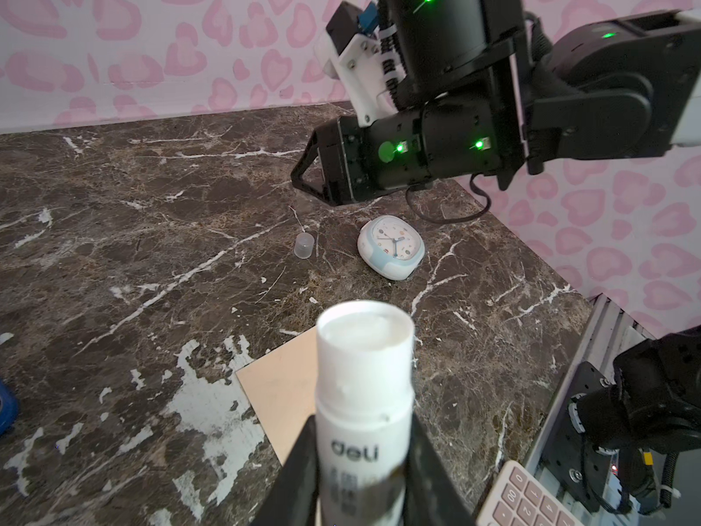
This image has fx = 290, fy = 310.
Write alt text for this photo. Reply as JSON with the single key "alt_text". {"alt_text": "A white deli tube between dark gripper fingers above a dark marble-patterned table, with a small clock and a black robot arm beyond it."}
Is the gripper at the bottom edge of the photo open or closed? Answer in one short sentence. It looks closed around a white tube.
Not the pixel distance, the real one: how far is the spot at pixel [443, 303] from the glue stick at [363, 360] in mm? 414 millimetres
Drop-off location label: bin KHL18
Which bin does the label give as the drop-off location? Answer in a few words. Bin KHL18
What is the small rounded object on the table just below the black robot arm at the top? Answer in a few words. A small pale-blue and white clock
